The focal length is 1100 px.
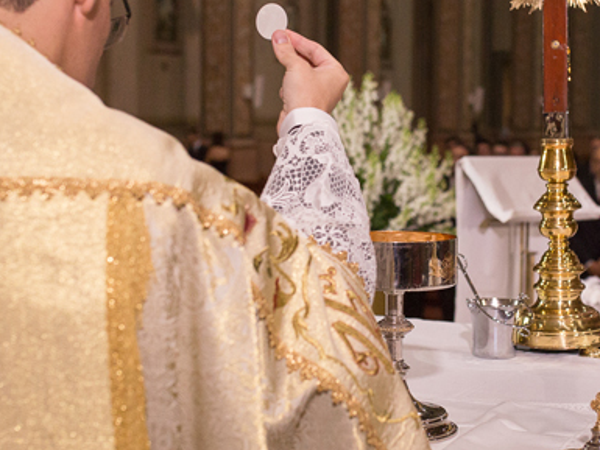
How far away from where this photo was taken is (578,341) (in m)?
2.09

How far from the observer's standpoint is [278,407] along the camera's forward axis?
118cm

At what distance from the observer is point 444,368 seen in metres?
2.13

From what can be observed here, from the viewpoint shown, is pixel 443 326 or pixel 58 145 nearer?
pixel 58 145

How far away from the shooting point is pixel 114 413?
3.65 feet

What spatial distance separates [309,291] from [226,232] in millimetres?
130

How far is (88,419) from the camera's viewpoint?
1113 millimetres

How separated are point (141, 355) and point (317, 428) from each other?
0.22m

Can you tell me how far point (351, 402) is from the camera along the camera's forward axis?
1.20 metres

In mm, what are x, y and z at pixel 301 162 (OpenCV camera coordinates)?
(3, -88, 1551)

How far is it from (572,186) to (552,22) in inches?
45.0

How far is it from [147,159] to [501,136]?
16086mm

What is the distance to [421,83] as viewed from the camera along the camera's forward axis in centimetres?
1616

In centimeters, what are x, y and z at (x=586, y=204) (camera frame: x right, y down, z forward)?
(86, -6, 327)

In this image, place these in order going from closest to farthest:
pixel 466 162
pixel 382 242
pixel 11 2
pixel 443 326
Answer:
pixel 11 2, pixel 382 242, pixel 443 326, pixel 466 162

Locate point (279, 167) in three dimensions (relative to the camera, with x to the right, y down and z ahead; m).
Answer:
(-0.03, -0.08, 1.58)

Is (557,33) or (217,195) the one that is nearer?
(217,195)

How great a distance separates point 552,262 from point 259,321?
1.12 metres

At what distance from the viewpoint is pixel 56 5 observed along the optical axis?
52.2 inches

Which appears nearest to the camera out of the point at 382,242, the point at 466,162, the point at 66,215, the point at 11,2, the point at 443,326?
the point at 66,215

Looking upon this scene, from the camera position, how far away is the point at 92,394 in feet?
3.65

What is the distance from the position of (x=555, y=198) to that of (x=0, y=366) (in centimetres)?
135
